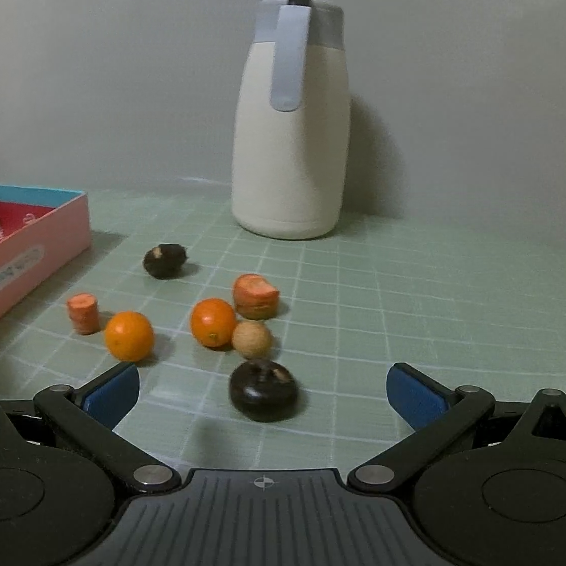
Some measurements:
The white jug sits 352 millimetres from the camera.
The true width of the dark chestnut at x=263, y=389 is 37 millimetres.
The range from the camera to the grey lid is 314 millimetres.
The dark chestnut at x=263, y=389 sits 192 millimetres from the camera.
